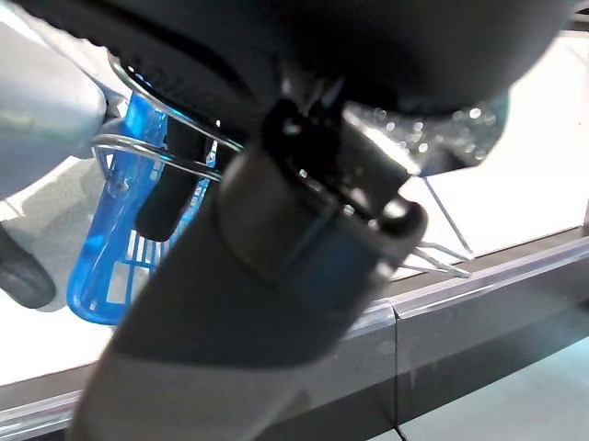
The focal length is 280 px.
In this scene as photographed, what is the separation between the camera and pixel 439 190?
685 millimetres

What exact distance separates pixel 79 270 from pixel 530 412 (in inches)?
36.37

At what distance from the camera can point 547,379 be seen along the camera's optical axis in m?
0.709

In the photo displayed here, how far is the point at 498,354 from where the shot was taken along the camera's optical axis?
2.276 feet

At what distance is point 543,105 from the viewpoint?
71.3cm

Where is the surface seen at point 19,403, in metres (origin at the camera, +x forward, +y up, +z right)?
(0.449, -0.277, -0.454)

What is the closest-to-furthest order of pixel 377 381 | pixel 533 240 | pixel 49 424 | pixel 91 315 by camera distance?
pixel 91 315, pixel 49 424, pixel 377 381, pixel 533 240

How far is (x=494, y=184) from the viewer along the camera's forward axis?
2.413 ft

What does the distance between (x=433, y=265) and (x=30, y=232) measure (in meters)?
0.851

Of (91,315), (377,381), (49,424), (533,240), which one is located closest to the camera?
(91,315)

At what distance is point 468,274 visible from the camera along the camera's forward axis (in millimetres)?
668

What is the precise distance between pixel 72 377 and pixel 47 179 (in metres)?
0.350

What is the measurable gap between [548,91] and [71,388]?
1242mm

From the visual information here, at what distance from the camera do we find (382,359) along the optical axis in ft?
1.892

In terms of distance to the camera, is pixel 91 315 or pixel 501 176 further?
pixel 501 176

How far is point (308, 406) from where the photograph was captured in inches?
21.61

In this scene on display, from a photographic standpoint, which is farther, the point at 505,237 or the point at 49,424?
the point at 505,237

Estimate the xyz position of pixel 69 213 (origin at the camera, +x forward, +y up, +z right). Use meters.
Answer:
(0.465, 0.038, -0.377)

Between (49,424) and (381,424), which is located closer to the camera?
(49,424)

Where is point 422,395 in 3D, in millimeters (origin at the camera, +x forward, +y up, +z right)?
(650, -372, 298)

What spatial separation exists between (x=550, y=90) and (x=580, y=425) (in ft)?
2.678

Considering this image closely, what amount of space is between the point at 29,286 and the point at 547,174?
123.8cm

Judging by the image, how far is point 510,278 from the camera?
2.092 ft
